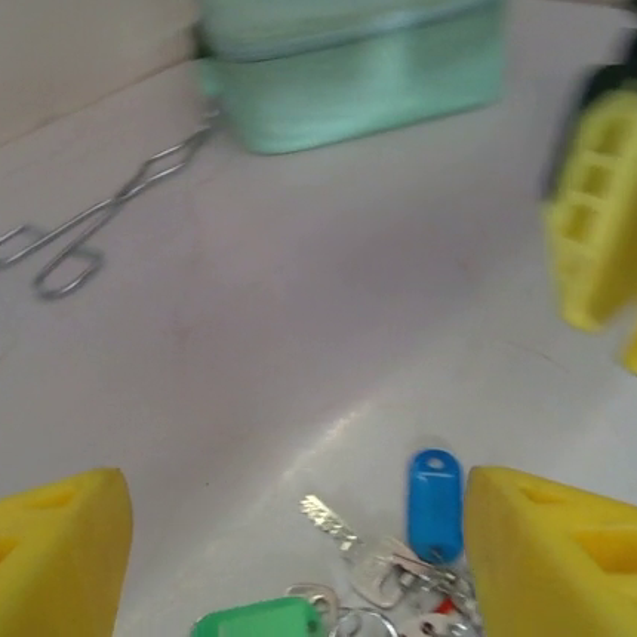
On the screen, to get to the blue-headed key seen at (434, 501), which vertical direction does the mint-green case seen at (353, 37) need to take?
Down
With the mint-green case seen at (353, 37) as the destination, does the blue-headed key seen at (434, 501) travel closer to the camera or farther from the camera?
Farther
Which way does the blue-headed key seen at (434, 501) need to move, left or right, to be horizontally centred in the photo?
Left
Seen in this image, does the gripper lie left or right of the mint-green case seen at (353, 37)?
Left
